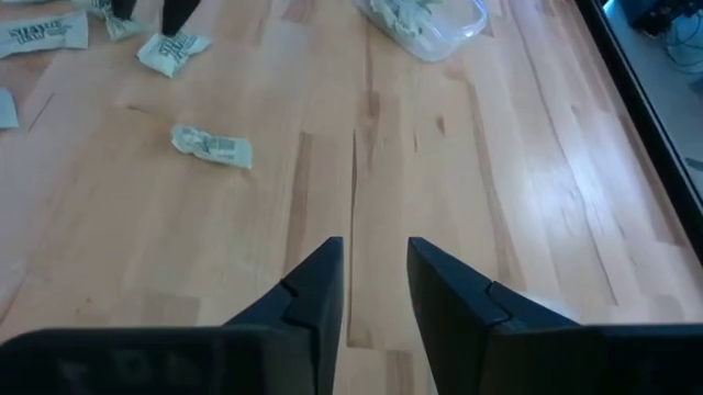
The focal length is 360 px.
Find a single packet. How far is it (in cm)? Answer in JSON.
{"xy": [212, 145], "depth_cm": 24.3}
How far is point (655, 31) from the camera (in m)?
2.70
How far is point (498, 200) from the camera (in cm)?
30.6
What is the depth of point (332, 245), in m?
0.10
